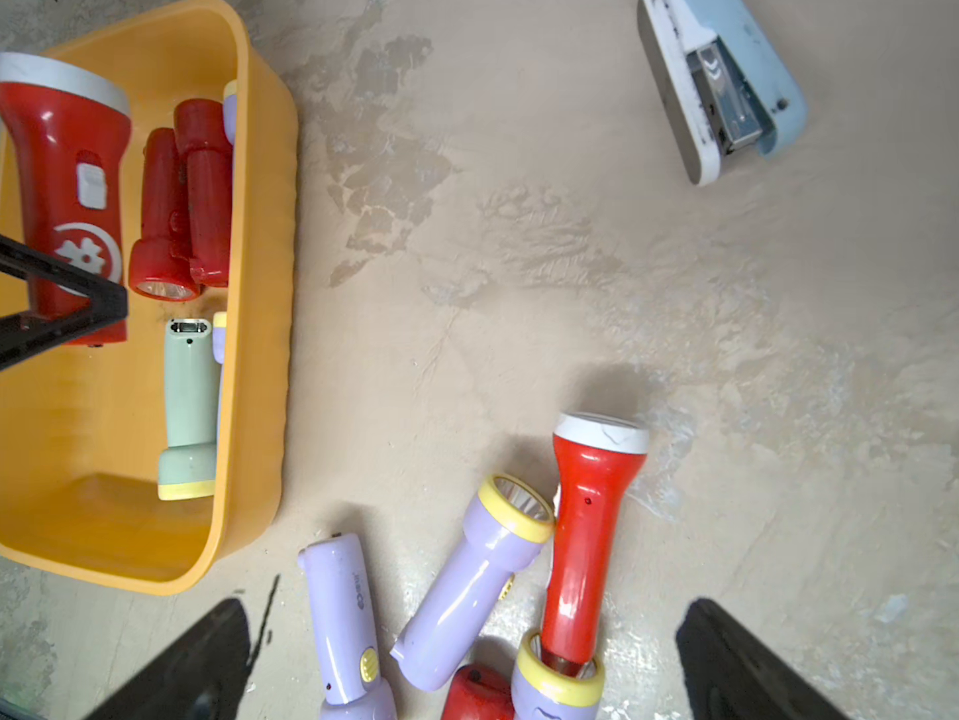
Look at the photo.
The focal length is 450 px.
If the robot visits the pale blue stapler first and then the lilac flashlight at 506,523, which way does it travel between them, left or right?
Left.
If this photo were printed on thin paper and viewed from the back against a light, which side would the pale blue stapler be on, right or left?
Left.
